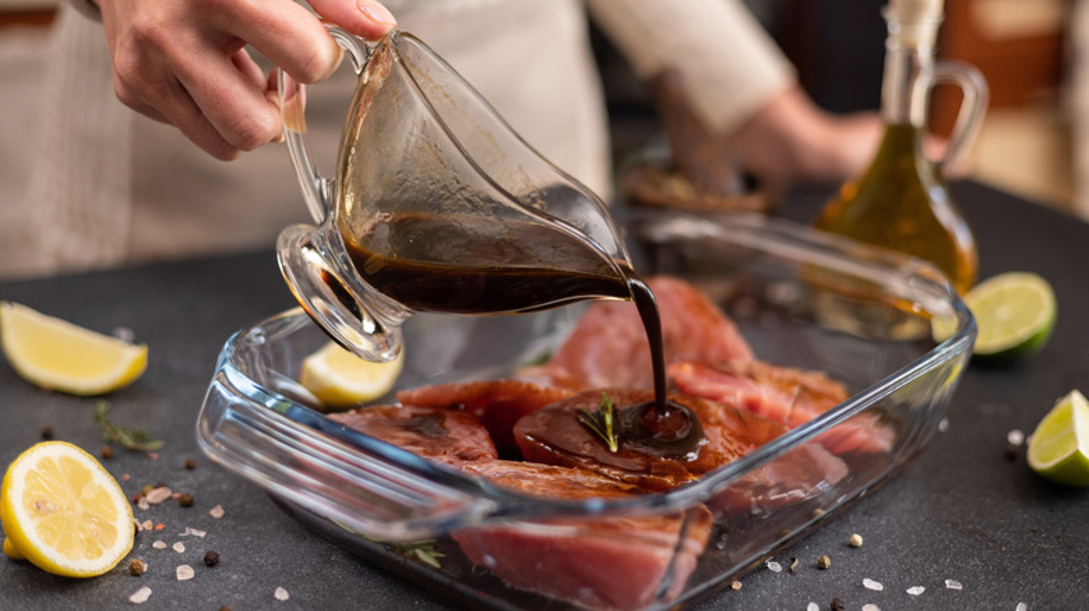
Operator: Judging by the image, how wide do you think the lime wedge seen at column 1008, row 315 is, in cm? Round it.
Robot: 5 centimeters
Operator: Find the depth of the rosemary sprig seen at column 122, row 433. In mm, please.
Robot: 780 millimeters
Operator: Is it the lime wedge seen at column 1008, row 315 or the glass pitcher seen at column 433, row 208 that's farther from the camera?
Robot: the lime wedge
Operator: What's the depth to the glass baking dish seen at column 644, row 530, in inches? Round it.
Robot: 24 inches
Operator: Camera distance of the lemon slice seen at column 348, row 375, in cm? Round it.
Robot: 79 centimeters
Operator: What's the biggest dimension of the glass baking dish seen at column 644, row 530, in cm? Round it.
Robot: 31 centimeters
